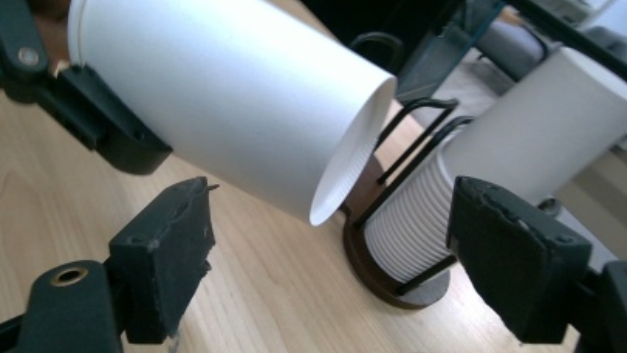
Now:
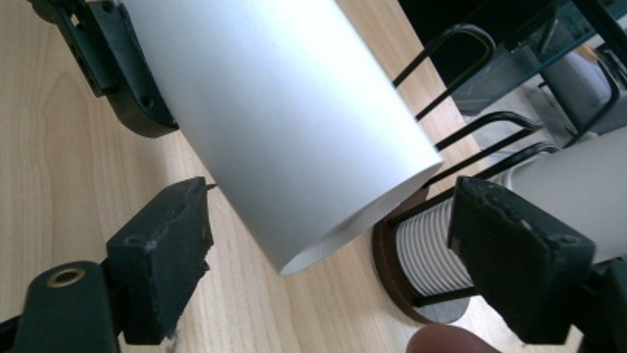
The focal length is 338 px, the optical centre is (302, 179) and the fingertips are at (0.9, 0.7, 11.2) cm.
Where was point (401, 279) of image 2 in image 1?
[379, 273]
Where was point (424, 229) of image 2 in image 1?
[390, 219]
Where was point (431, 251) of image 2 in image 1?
[399, 237]
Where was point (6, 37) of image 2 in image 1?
out of view
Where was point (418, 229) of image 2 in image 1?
[384, 221]
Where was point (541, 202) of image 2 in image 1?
[469, 169]
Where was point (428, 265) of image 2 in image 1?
[399, 251]
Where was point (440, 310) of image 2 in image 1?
[424, 292]
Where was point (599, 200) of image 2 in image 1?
[513, 155]
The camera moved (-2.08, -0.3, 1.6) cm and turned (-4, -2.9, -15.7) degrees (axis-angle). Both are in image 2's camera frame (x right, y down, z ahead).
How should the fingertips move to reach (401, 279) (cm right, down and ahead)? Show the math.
Same point in image 1: (379, 273)
Lens distortion: small
Corrected for the turn = (379, 273) rotated by (4, 2.9, 15.7) degrees = (370, 269)
Parallax in x = 370 - 401 = -31 px
Pixels from centre = 370 - 302 = 68 px
Depth = (focal length * move right - pixels from centre * move ahead) / parallax = (338 * (-2.08) - 68 * 1.6) / (-31) = (-703.04 - 108.8) / (-31) = -811.84 / (-31) = 26.2 cm
Right of the camera = (x - centre x) * depth / focal length = (401 - 302) * 26.2 / 338 = 7.7 cm
Down from the camera = (y - centre y) * depth / focal length = (279 - 179) * 26.2 / 338 = 7.8 cm
Offset = (right, down, depth) - fingertips = (7.7, 7.8, 26.2) - (0.9, 0.7, 11.2) = (6.8, 7.1, 15.0) cm
Between the fingers? no
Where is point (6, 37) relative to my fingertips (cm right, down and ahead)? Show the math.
Same point in image 1: out of view, so can't triangulate
Estimated depth ≈ 20.0 cm
Right of the camera ≈ -17.7 cm
Down from the camera ≈ -8.4 cm
Offset = (right, down, depth) - fingertips = (-17.7, -8.4, 20.0) - (0.9, 0.7, 11.2) = (-18.6, -9.1, 8.8) cm
Between the fingers? no
